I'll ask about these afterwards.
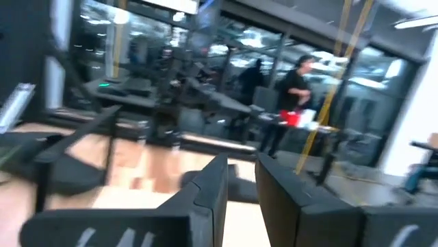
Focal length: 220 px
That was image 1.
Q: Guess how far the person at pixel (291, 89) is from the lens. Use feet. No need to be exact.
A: 9
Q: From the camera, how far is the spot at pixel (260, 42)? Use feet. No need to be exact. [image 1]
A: 11
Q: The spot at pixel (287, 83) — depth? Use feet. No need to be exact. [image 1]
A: 10
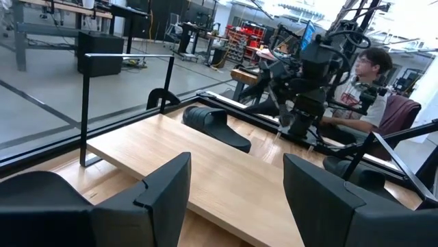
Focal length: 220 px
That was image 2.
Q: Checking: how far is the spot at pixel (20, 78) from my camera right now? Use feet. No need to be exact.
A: 9
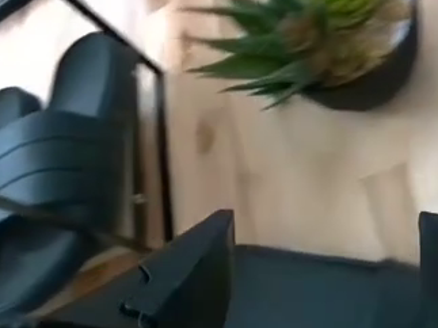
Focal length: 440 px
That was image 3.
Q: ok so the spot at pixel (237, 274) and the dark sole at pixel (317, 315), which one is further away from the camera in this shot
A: spot at pixel (237, 274)
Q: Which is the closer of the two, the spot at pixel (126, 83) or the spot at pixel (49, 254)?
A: spot at pixel (49, 254)
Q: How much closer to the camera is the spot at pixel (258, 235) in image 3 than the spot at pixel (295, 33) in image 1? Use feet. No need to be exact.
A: 10
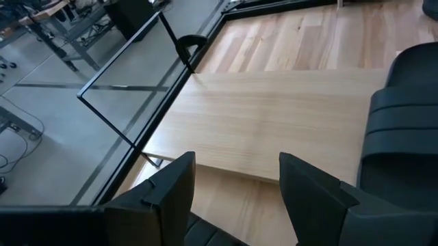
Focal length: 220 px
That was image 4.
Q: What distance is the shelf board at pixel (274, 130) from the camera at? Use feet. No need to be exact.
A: 1
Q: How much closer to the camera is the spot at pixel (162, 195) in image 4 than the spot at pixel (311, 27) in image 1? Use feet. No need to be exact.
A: 11
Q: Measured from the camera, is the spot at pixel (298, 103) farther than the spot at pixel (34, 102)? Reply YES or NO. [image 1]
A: YES
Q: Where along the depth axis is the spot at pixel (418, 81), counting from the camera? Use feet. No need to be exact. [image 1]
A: 12
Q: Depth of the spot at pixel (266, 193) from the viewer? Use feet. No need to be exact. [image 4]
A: 1
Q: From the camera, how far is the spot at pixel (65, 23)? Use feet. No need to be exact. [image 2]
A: 11
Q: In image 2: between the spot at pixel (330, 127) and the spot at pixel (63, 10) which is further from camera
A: spot at pixel (63, 10)
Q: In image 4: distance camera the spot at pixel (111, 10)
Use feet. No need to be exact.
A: 10
